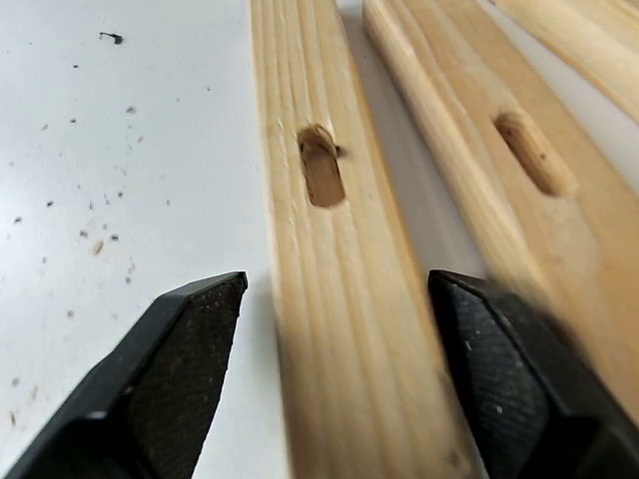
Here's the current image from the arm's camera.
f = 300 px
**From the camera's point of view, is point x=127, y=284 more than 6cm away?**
Yes

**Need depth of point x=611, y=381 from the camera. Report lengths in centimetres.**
6.8

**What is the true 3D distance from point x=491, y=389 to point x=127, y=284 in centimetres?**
11.4

